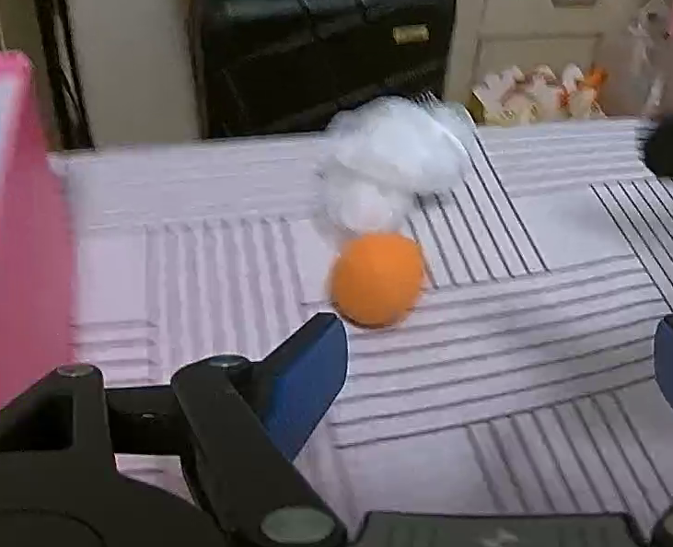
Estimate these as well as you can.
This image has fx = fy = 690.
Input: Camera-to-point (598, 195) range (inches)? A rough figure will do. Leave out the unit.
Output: 15
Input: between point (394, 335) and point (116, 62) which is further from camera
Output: point (116, 62)
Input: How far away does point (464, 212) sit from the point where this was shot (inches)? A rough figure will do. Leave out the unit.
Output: 15
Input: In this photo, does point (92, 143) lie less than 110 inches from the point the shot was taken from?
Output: yes
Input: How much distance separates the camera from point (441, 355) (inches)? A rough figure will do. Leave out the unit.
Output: 12
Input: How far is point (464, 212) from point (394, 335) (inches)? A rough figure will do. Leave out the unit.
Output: 4
